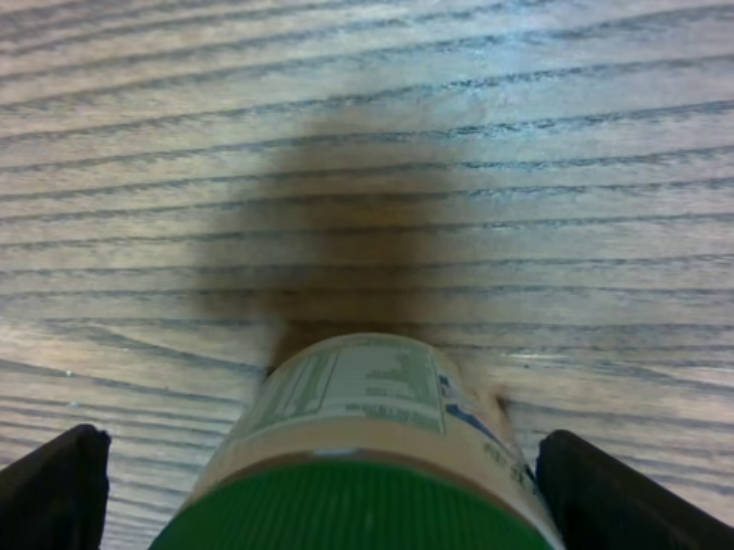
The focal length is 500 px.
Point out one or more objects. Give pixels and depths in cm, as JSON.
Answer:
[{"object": "green lid", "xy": [355, 511], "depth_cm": 6.0}]

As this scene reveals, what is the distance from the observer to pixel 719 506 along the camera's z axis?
12.7 cm

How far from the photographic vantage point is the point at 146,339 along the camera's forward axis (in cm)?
12.8

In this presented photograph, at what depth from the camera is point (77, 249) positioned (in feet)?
0.41

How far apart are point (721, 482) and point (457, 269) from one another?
8.3cm

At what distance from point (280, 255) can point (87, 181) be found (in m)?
0.05

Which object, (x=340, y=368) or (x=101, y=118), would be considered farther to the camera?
(x=101, y=118)

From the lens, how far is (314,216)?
4.74 inches

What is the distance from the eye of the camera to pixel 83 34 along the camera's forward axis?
0.382 ft

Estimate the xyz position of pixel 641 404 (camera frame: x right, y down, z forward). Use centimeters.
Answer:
(6.6, 3.1, 12.4)

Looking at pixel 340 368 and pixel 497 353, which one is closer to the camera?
pixel 340 368

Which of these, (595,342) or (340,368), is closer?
(340,368)

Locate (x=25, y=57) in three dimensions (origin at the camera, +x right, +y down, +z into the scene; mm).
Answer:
(-86, -55, 118)

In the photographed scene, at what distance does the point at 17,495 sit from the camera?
6.3cm

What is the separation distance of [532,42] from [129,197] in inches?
4.05

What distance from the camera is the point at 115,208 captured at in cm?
12.3

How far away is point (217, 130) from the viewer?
0.12 metres
